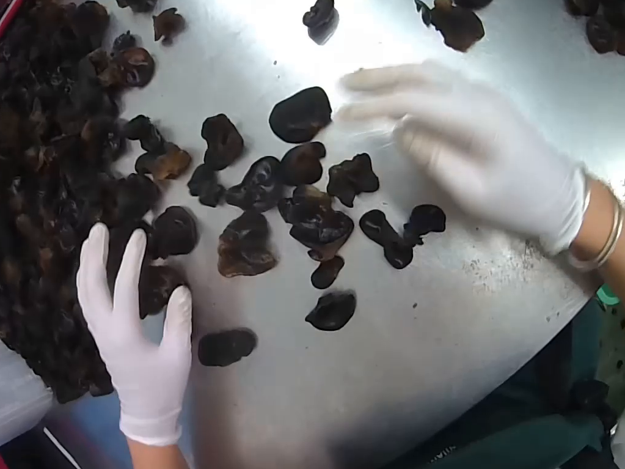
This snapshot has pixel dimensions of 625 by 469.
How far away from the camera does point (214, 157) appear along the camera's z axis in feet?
0.986

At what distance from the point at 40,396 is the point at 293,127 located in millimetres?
446

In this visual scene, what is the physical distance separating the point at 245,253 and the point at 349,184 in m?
0.099

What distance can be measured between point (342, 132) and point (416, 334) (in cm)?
17.0

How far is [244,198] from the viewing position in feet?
0.963

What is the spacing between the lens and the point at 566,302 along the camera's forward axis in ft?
0.854

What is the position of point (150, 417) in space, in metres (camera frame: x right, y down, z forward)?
(-0.126, 0.150, 0.257)

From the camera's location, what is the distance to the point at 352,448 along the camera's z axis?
30.5 centimetres

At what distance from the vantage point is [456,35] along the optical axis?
0.858ft

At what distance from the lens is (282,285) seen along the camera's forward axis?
307 mm

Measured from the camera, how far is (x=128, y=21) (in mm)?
328

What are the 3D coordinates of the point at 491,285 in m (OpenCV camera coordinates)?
(0.143, 0.040, 0.271)

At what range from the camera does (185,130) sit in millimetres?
325

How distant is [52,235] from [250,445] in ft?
0.938

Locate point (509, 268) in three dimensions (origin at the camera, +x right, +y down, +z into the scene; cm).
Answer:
(15.8, 2.6, 26.9)

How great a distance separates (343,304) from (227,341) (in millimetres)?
104

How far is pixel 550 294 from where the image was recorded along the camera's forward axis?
263 mm
